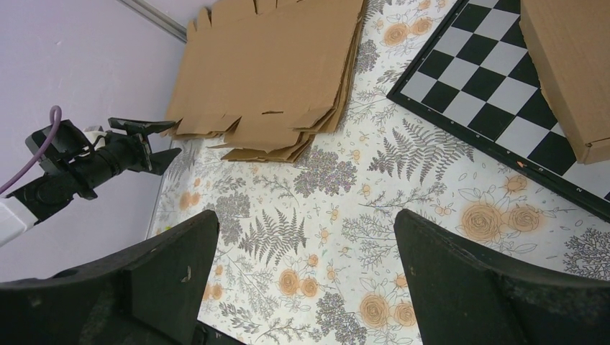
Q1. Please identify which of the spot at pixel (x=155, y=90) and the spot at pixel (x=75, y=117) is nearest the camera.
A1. spot at pixel (x=75, y=117)

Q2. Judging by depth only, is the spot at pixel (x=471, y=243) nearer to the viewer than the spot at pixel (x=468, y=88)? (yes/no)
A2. yes

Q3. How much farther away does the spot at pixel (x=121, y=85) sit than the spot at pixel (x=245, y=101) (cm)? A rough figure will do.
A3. 16

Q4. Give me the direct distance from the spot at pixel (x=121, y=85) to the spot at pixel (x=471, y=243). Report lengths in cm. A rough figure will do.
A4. 93

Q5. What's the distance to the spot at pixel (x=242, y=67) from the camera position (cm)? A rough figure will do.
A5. 69

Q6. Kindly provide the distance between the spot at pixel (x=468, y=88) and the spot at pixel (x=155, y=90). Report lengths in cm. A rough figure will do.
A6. 82

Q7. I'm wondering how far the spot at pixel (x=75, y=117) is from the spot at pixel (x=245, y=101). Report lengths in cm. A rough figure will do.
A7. 43

